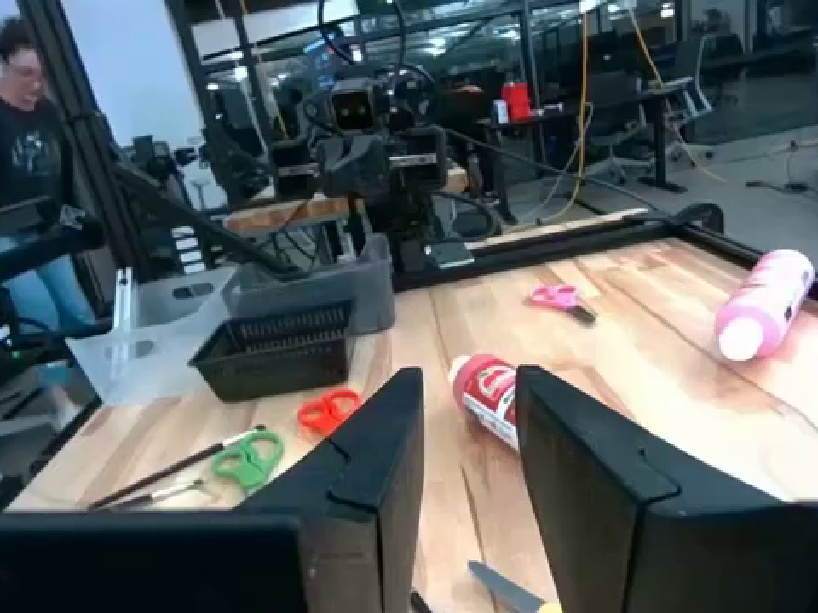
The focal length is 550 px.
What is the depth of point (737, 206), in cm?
350.4
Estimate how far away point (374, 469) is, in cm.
6.6
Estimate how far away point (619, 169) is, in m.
4.496
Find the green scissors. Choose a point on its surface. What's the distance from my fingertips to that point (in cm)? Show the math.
Where the fingertips would meet: pixel (480, 396), depth ≈ 10.9 cm
Green scissors: pixel (242, 465), depth ≈ 42.6 cm
Forward = object depth - fingertip depth = 42.6 - 10.9 = 31.7 cm
Right of the fingertips ≈ -15.3 cm
Down from the fingertips ≈ 10.8 cm
Straight-line distance = √(forward² + right² + down²) = √(31.7² + (-15.3)² + 10.8²) = 36.8 cm
